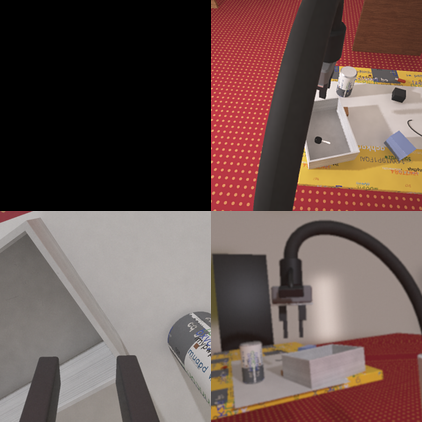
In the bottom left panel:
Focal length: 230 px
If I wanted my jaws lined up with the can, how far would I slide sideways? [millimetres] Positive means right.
+108

